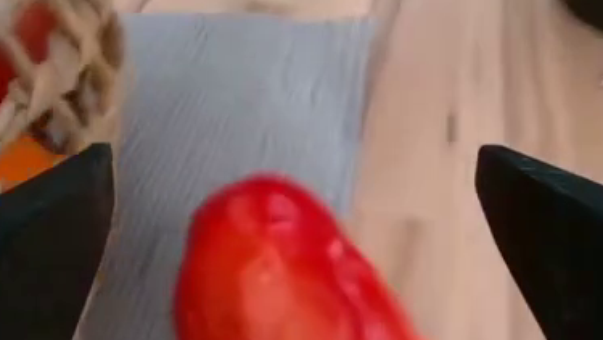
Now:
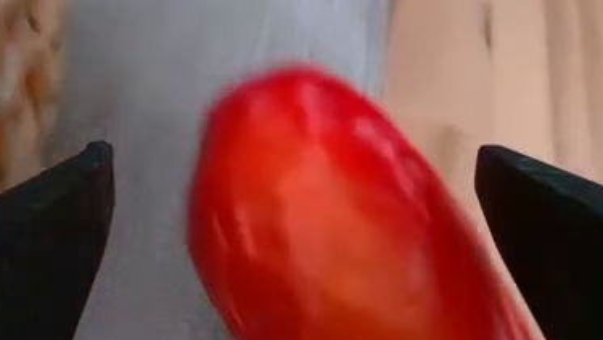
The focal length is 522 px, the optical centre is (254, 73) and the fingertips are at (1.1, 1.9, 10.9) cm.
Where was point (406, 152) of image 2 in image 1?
[350, 253]
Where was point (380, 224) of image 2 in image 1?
[319, 314]
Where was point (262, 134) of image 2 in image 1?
[233, 235]
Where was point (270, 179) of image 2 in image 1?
[235, 272]
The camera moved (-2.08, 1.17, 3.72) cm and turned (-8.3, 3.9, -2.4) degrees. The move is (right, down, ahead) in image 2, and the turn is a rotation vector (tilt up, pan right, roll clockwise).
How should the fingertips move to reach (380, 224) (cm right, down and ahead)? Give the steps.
Match in image 1: (319, 314)
Lens distortion: small
Corrected for the turn = (319, 314) rotated by (8.3, -3.9, 2.4) degrees = (273, 228)
Shift in x = 273 - 380 = -107 px
Pixels from centre = 273 - 254 = 19 px
Depth = (focal length × move right - pixels from centre × move ahead) / shift = (522 × (-2.08) - 19 × 3.72) / (-107) = (-1085.76 - 70.68) / (-107) = -1156.44 / (-107) = 10.8 cm
Right of the camera = (x - centre x) × depth / focal length = (380 - 254) × 10.8 / 522 = 2.6 cm
Down from the camera = (y - centre y) × depth / focal length = (224 - 73) × 10.8 / 522 = 3.1 cm
Offset = (right, down, depth) - fingertips = (2.6, 3.1, 10.8) - (1.1, 1.9, 10.9) = (1.5, 1.2, -0.1) cm
Would the fingertips close on that exact spot? maybe
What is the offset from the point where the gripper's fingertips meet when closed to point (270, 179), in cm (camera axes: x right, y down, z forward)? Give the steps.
Match in image 1: (235, 272)
Lens distortion: small
Corrected for the turn = (235, 272) rotated by (8.3, -3.9, 2.4) degrees = (194, 189)
Shift in x = 194 - 270 = -76 px
Pixels from centre = 194 - 254 = -60 px
Depth = (focal length × move right - pixels from centre × move ahead) / shift = (522 × (-2.08) - (-60) × 3.72) / (-76) = (-1085.76 - (-223.2)) / (-76) = -862.56 / (-76) = 11.3 cm
Right of the camera = (x - centre x) × depth / focal length = (270 - 254) × 11.3 / 522 = 0.3 cm
Down from the camera = (y - centre y) × depth / focal length = (179 - 73) × 11.3 / 522 = 2.3 cm
Offset = (right, down, depth) - fingertips = (0.3, 2.3, 11.3) - (1.1, 1.9, 10.9) = (-0.8, 0.4, 0.4) cm
Would the fingertips close on that exact spot? yes
